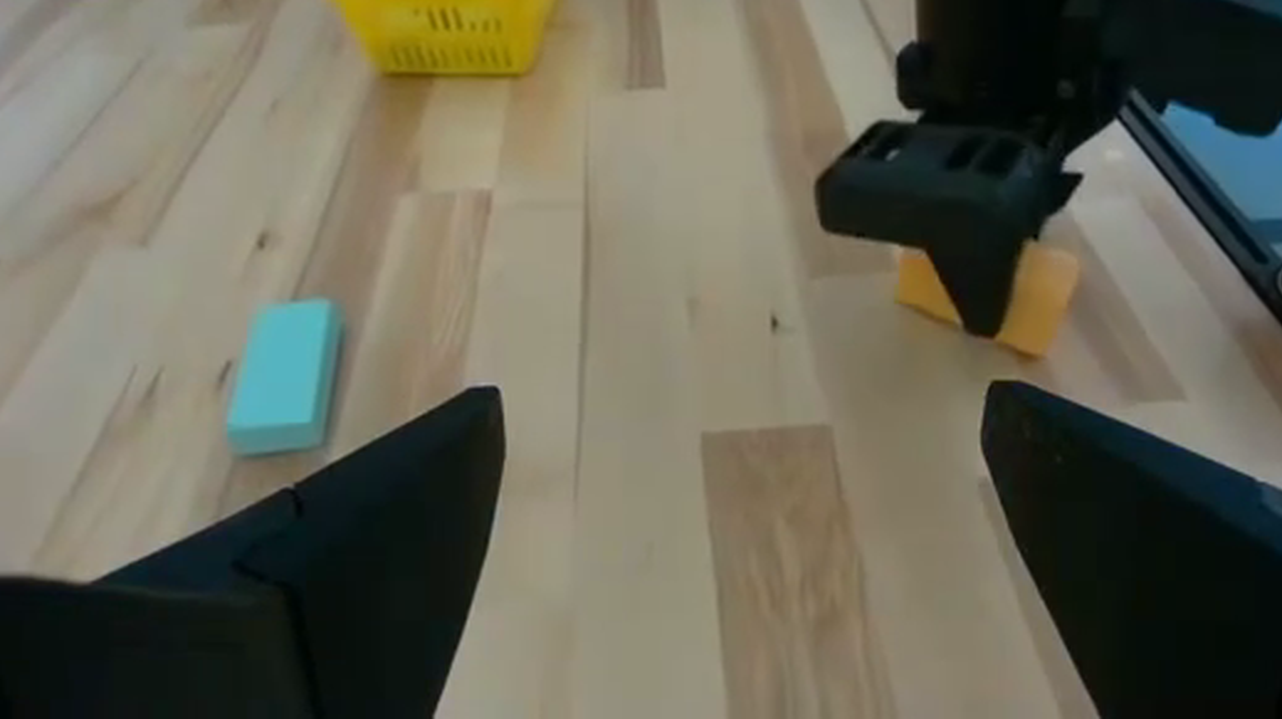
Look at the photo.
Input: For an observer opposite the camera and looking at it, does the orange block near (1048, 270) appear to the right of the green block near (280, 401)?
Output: No
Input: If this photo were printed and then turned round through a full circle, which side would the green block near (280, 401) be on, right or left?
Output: Left
